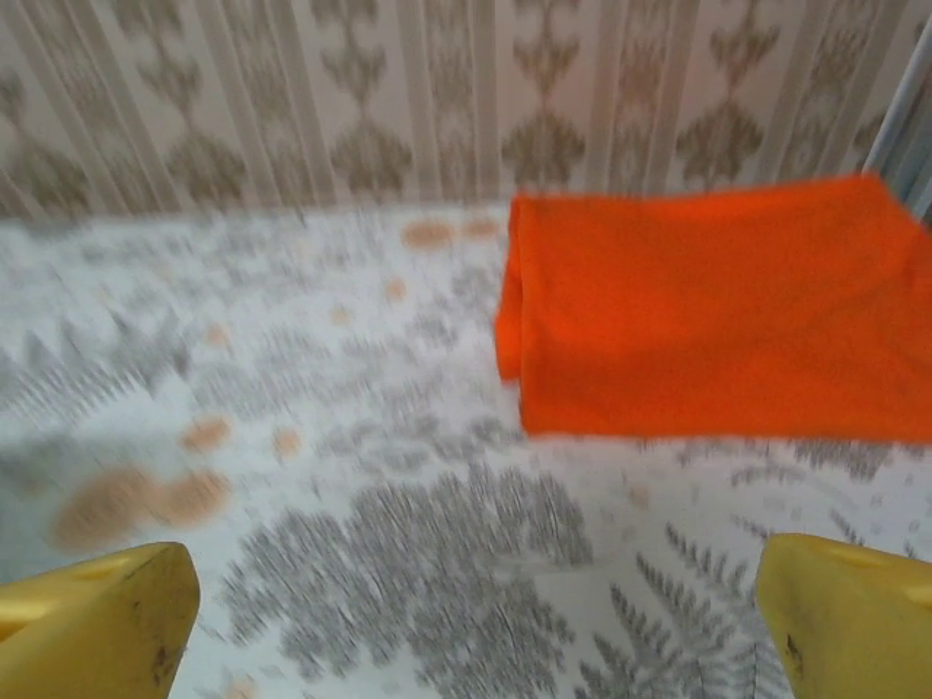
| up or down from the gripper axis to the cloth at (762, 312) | down |
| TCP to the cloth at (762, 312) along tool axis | 218 millimetres |
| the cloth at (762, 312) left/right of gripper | right |
